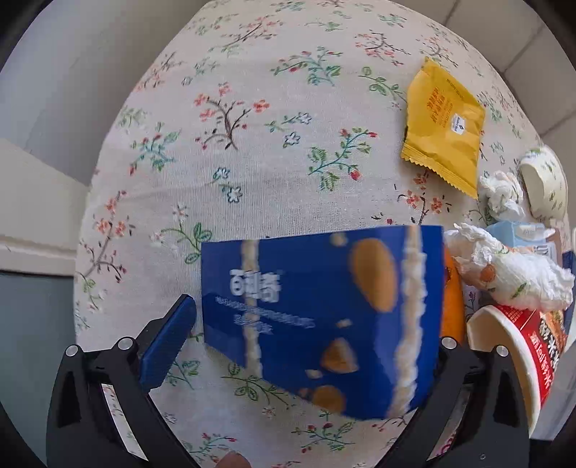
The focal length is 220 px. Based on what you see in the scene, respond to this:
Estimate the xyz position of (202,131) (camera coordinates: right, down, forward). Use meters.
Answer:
(-0.054, -0.065, 0.122)

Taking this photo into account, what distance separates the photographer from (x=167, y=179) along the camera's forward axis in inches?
4.59

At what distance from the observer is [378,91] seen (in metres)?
0.129

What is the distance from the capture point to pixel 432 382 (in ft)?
0.153

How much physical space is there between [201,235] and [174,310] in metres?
0.043

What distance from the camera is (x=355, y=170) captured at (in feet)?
0.395

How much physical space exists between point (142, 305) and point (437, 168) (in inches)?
7.66

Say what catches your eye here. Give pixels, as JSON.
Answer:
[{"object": "blue biscuit box", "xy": [317, 317]}]

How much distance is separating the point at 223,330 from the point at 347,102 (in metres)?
0.152

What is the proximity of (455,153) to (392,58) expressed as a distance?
101mm

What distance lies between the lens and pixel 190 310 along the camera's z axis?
0.102 m

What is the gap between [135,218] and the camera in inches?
4.44

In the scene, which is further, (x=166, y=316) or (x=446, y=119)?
(x=446, y=119)

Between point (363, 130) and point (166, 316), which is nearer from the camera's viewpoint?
point (166, 316)

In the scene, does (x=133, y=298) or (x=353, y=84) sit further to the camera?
(x=353, y=84)

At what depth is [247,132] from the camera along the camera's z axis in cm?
12.3

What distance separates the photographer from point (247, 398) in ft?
0.331

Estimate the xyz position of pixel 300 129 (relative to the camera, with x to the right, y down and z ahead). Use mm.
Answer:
(7, -63, 124)
